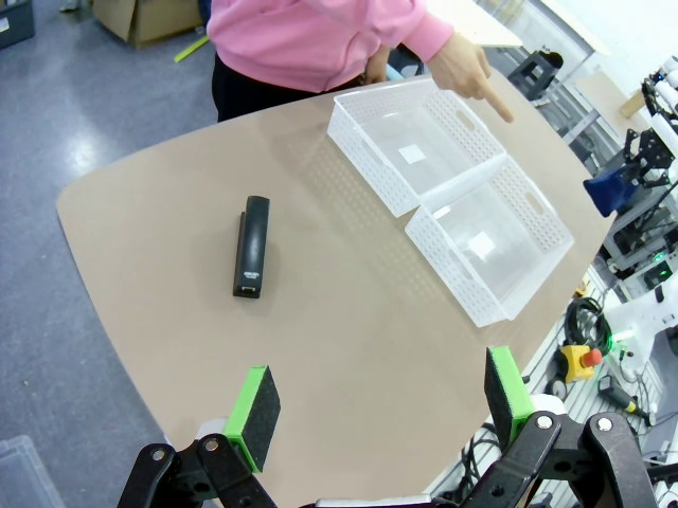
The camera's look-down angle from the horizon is 56°.
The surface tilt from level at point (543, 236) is 83°.
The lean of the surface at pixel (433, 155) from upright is 89°.
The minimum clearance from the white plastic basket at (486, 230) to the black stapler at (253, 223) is 187 millimeters.
